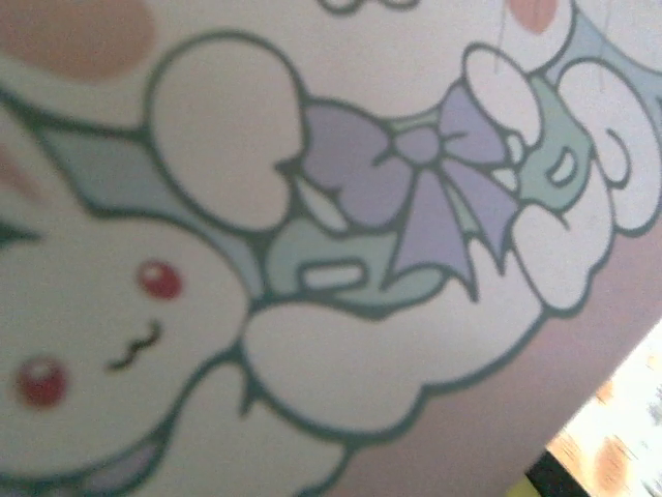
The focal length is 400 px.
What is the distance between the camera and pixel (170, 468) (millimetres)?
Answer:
30mm
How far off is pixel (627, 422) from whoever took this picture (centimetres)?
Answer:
19.1cm
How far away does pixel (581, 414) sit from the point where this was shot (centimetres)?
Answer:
17.3cm
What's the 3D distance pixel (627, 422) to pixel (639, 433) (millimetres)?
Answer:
13mm
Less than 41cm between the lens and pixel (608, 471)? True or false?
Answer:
true
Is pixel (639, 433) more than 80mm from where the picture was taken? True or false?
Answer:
true
